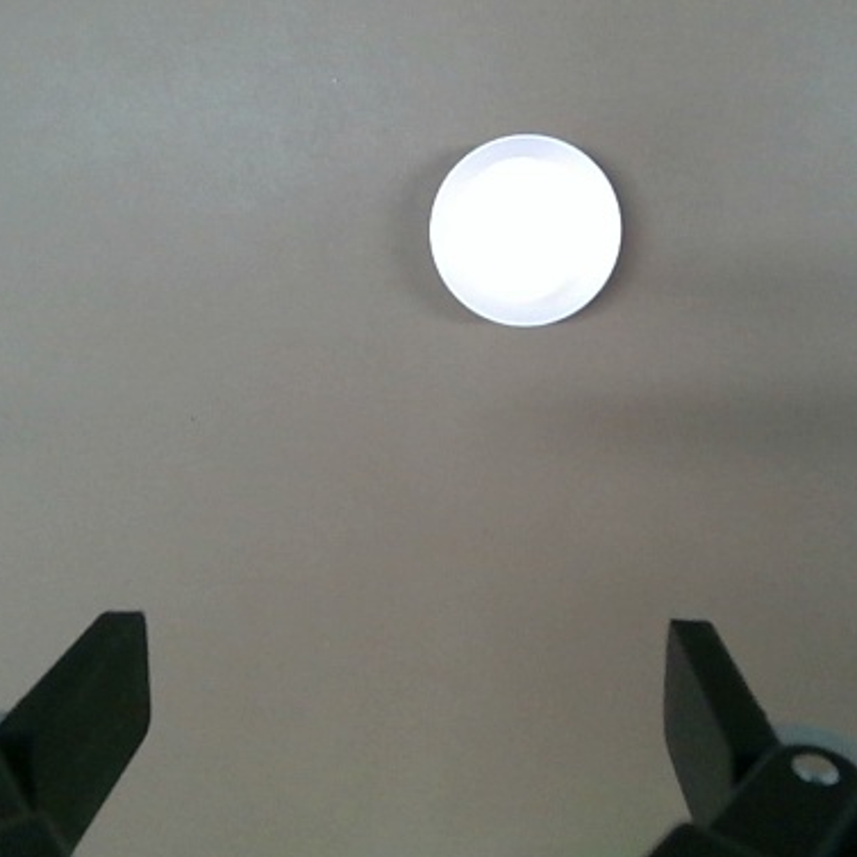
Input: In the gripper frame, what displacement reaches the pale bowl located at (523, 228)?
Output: right by 4.9 centimeters, up by 9.7 centimeters, forward by 43.3 centimeters
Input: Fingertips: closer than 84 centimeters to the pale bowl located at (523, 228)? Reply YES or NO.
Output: YES
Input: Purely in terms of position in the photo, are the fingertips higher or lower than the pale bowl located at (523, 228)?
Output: lower
